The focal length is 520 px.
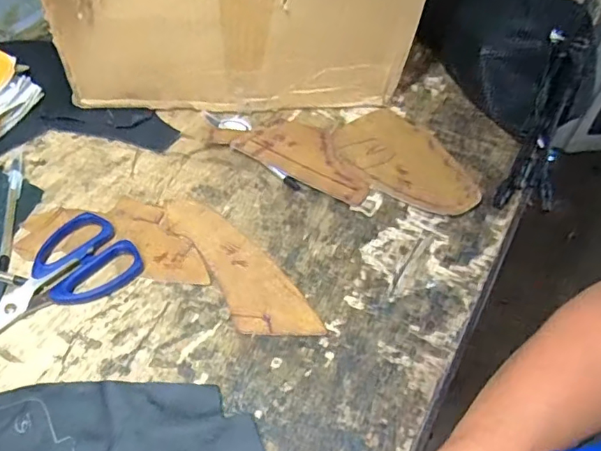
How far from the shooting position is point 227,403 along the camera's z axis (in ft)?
1.184

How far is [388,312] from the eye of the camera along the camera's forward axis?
425mm

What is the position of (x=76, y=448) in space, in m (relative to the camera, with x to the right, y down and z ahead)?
(-0.152, 0.151, 0.326)

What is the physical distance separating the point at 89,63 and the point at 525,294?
1.641 metres

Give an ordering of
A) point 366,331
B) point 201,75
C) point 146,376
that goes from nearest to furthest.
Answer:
point 146,376 → point 366,331 → point 201,75

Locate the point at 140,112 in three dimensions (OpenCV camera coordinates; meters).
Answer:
(-0.173, -0.121, 0.552)

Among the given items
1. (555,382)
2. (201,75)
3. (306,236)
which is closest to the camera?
(555,382)

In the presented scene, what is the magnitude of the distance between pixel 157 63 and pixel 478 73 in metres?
0.339

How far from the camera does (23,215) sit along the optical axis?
458mm

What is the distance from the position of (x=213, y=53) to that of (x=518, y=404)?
1.297 feet

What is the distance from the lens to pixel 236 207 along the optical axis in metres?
0.485

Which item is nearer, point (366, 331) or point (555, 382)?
point (555, 382)

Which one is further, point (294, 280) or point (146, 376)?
point (294, 280)

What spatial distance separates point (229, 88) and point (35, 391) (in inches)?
13.70

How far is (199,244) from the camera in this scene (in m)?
0.451

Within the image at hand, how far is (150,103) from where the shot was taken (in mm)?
555

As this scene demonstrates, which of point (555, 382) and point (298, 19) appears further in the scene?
point (298, 19)

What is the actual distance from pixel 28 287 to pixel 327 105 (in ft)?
1.179

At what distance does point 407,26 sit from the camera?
52.6cm

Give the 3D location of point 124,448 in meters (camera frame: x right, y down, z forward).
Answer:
(-0.120, 0.151, 0.330)

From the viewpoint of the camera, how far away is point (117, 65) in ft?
1.653

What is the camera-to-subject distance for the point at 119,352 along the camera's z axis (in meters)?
0.378

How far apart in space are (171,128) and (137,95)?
0.050 meters
